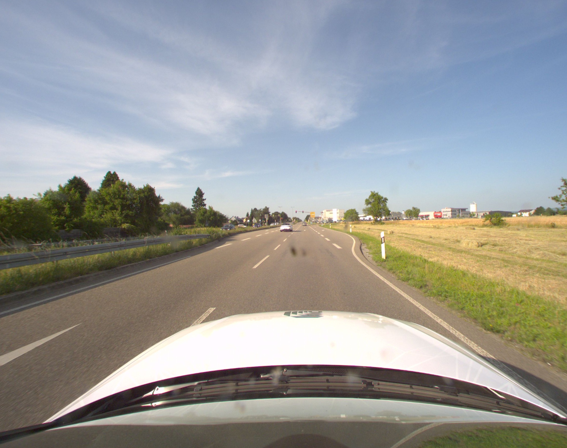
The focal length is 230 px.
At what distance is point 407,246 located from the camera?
1502 cm

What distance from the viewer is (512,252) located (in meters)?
10.3

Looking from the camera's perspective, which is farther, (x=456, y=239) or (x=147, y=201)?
(x=147, y=201)

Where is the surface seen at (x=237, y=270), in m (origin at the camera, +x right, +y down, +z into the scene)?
(-1.42, 1.46, 7.55)

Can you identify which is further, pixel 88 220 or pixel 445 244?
pixel 88 220

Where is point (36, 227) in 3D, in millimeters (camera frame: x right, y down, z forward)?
(-23473, 291, 24336)

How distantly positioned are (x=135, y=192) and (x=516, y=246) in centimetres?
4779

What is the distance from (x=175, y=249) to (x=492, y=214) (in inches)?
1497

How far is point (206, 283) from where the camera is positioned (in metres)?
6.05

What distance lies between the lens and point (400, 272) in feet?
21.9

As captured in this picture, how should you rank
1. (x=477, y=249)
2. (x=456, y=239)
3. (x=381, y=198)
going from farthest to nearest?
1. (x=381, y=198)
2. (x=456, y=239)
3. (x=477, y=249)

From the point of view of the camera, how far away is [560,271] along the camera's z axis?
694 centimetres

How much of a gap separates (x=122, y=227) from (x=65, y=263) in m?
34.6

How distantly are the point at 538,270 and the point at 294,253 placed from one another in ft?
29.4

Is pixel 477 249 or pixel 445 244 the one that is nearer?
pixel 477 249

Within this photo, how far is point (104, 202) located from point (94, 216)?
2.81 meters

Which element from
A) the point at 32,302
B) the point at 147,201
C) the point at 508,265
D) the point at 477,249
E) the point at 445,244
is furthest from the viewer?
the point at 147,201

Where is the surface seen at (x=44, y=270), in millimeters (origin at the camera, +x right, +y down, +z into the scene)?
(-5623, 1090, 6023)

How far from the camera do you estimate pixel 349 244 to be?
1587cm

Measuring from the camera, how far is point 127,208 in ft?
132

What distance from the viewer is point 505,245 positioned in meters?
11.9

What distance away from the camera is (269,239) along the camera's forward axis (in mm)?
20338

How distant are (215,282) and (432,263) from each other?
751cm
